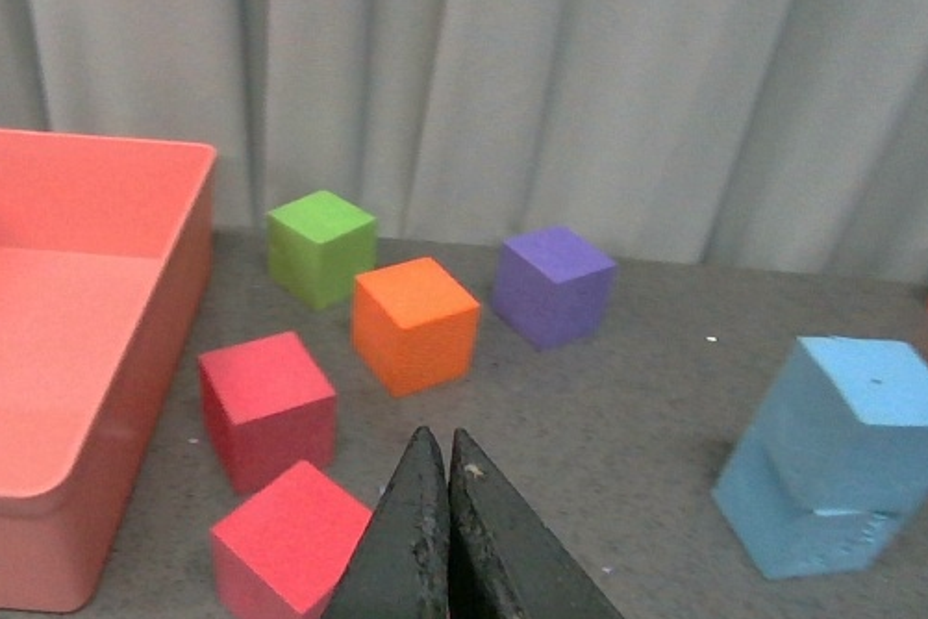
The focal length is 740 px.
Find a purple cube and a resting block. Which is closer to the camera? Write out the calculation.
Purple cube: at (554, 278), depth ≈ 50.9 cm
Resting block: at (282, 549), depth ≈ 32.1 cm
Comparison: 32.1 < 50.9
Closer: resting block
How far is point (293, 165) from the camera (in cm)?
61.6
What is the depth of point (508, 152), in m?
0.60
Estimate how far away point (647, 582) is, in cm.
38.9
